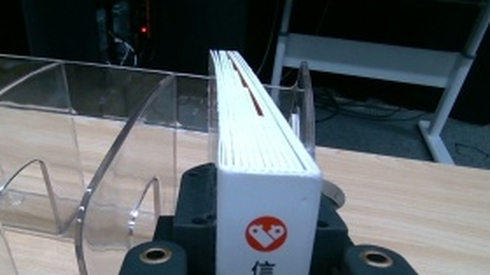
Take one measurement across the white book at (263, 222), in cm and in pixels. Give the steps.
Actual size ≈ 1.8 cm
Edge pixels: (217, 223), (315, 222)
Apparent size = √((315 − 217)² + (223 − 222)²) = 98 px
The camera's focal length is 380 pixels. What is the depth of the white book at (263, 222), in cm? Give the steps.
Depth = focal length × actual size / apparent size = 380 × 1.8 / 98 = 7.0 cm
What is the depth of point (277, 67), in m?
1.689
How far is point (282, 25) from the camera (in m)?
1.587
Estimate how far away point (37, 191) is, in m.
0.338
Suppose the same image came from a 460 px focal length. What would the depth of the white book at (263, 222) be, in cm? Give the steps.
Depth = focal length × actual size / apparent size = 460 × 1.8 / 98 = 8.4 cm
